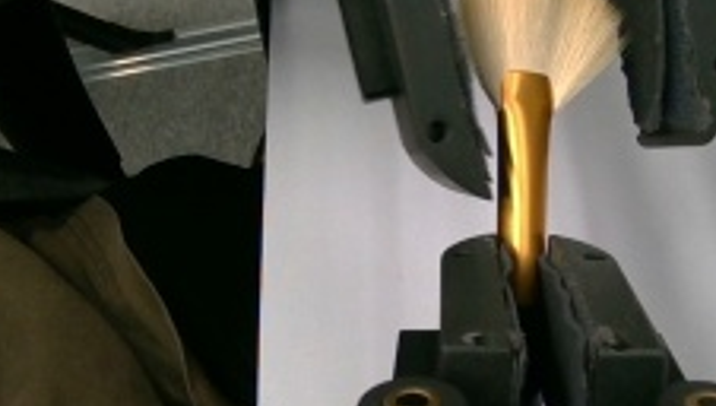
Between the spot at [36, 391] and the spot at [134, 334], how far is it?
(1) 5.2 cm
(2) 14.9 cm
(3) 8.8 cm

1

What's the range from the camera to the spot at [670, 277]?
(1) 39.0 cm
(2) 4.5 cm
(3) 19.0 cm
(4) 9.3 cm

3

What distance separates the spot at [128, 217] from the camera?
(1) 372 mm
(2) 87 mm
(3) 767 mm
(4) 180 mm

1

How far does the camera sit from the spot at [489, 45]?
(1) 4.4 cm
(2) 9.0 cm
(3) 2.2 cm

2

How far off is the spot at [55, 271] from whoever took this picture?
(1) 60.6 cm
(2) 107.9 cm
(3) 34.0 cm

3

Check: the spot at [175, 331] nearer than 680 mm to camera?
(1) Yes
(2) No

1

